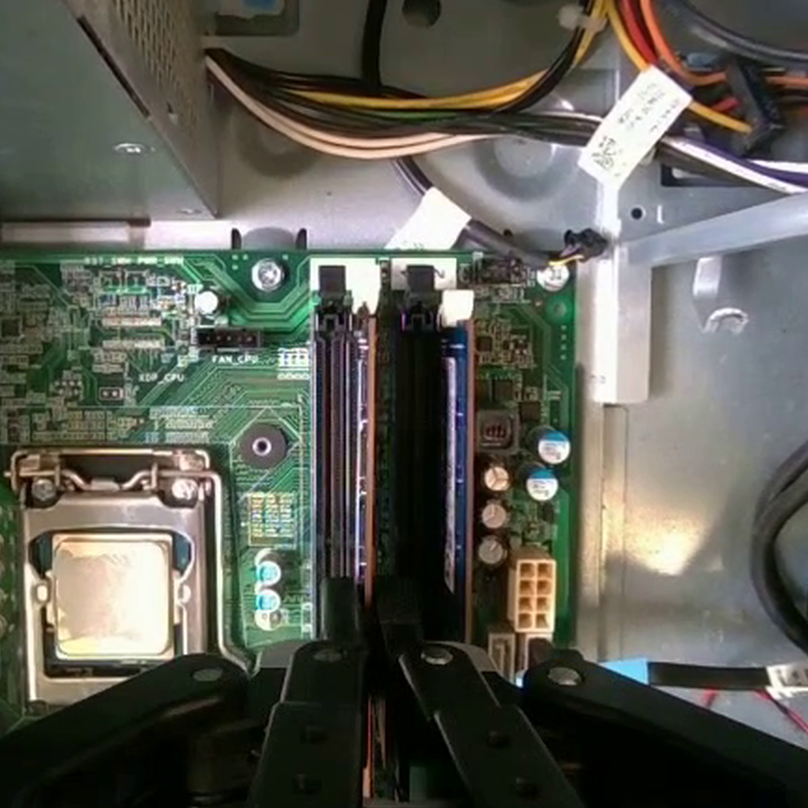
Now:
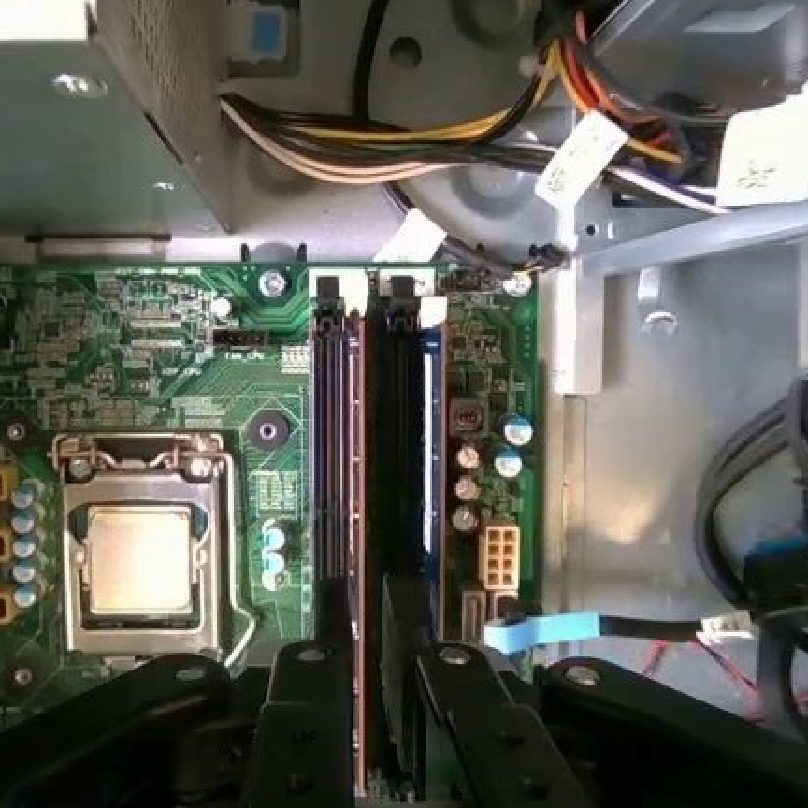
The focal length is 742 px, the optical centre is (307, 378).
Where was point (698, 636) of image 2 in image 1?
[767, 690]
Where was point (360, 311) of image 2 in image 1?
[369, 307]
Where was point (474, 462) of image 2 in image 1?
[502, 484]
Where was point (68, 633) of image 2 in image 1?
[29, 680]
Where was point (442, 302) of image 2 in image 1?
[467, 295]
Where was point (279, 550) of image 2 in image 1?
[275, 586]
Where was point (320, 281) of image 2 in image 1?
[323, 272]
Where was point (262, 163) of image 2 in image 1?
[256, 136]
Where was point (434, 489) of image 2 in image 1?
[459, 516]
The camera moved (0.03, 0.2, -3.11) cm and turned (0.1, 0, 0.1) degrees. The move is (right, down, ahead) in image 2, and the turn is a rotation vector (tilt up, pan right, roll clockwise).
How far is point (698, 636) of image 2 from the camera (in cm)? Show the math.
In image 1: (767, 690)
Lens distortion: small
With the camera's turn undone = (767, 690) rotated by (-0.1, 0, -0.1) degrees = (768, 691)
Disparity in x = 768 - 698 = 70 px
Pixels from centre = 768 - 307 = 461 px
Depth = (focal length * move right - pixels from centre * move ahead) / disparity = (742 * 0.03 - 461 * (-3.11)) / 70 = (22.26 - (-1433.71)) / 70 = 1455.97 / 70 = 20.8 cm
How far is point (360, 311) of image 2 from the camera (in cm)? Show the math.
In image 1: (369, 307)
Lens distortion: small
With the camera's turn undone = (369, 307) rotated by (-0.1, 0, -0.1) degrees = (369, 308)
Disparity in x = 369 - 360 = 9 px, too small to triangulate
Depth: about 20.6 cm
